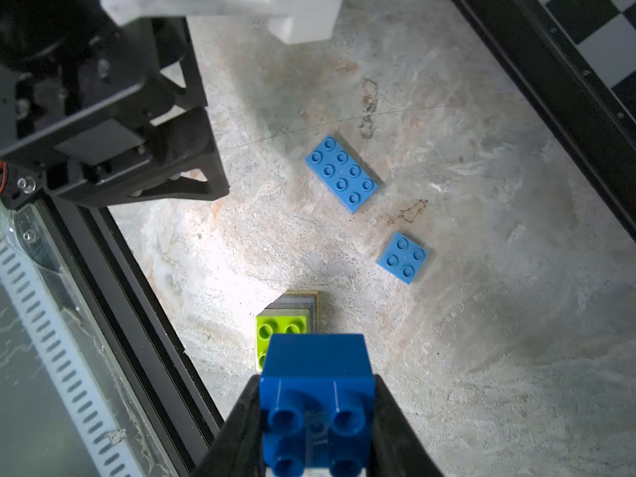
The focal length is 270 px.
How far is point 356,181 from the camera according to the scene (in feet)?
0.776

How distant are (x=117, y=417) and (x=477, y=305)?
0.362 m

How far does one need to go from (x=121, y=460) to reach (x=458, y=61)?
482 millimetres

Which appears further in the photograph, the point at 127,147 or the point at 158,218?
the point at 158,218

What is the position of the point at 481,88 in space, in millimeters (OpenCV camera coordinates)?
(148, -128, 247)

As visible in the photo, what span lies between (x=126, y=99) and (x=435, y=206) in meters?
0.237

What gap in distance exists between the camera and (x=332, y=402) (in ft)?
0.263

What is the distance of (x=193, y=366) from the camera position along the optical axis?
0.267m

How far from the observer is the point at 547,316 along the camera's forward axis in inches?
9.66

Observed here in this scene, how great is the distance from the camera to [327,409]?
0.082 metres

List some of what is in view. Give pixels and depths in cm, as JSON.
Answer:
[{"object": "long blue brick", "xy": [341, 173], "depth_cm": 23.7}, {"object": "dark blue square brick", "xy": [315, 363], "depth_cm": 8.7}]

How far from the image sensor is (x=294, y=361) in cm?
8.8

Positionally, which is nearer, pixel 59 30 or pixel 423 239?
pixel 59 30

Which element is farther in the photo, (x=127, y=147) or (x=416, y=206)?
(x=416, y=206)

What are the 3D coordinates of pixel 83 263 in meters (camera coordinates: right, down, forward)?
(-0.244, 0.024, 0.273)

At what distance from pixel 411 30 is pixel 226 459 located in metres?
0.315

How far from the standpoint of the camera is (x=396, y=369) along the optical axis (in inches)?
9.95

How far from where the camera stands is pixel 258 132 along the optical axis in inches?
10.18
